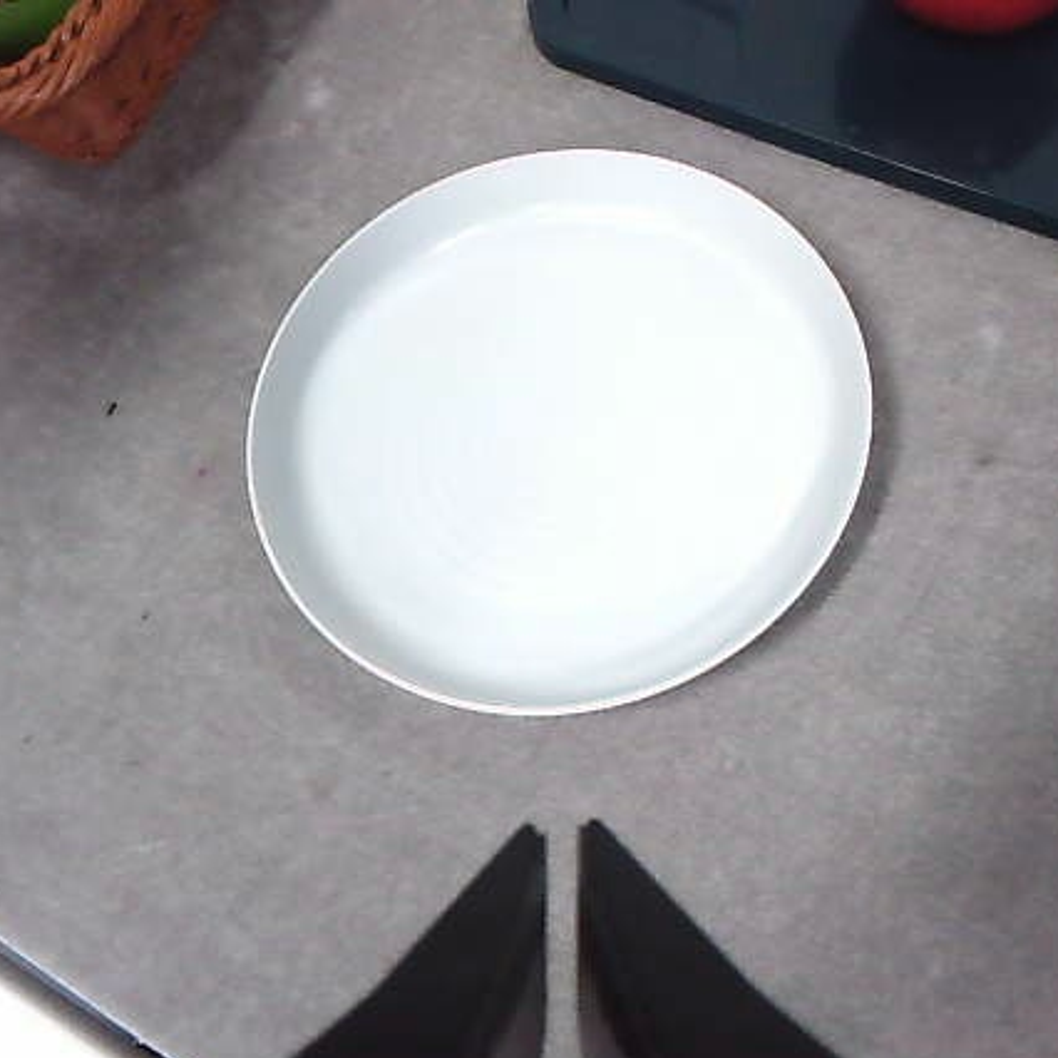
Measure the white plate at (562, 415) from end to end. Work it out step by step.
Real span ≈ 18.5 cm
Opposite edges: (249, 433), (868, 433)
Span in pixels = 868 - 249 = 619 px
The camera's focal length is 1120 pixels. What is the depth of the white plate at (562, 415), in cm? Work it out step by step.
Depth = focal length · real span / span in pixels = 1120 · 18.5 / 619 = 33.5 cm
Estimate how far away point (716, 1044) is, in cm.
7.8
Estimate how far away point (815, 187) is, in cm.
36.5
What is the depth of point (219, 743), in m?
0.332
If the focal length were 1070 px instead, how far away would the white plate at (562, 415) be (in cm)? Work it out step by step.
Depth = focal length · real span / span in pixels = 1070 · 18.5 / 619 = 32.0 cm
